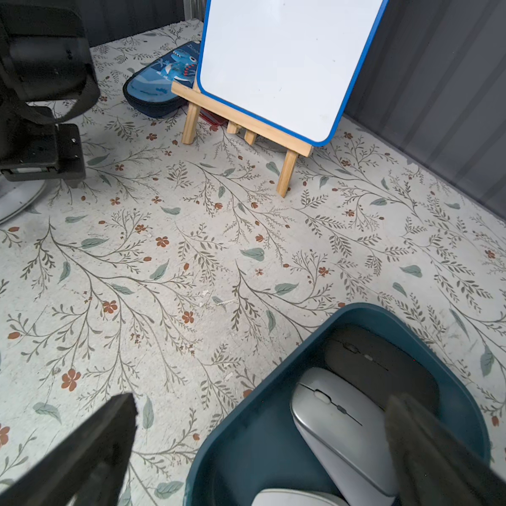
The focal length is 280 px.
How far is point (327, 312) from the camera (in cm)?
35.3
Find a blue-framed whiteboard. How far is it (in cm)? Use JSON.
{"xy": [283, 51], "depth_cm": 34.7}
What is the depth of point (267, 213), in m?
0.42
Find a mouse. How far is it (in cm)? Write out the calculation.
Position in the image: (362, 357)
Opposite edges: (367, 396), (401, 350)
Apparent size = sqrt((401 - 367)^2 + (396 - 350)^2) = 57 px
Actual size: about 5.6 cm
Distance from the camera = focal length * actual size / apparent size = 280 * 5.6 / 57 = 27.5 cm
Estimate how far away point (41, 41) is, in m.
0.21
